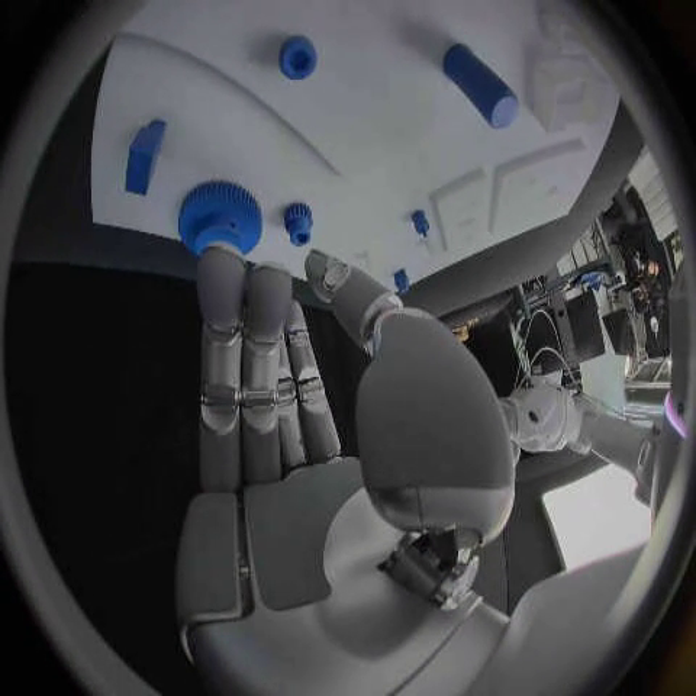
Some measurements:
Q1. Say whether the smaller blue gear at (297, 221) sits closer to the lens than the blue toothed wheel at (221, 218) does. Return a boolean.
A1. False

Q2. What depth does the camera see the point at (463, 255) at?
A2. The camera is 0.254 m from the point at (463, 255).

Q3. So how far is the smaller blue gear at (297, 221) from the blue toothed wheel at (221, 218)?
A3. They're about 0.051 m apart.

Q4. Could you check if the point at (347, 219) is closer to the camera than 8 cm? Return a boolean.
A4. False

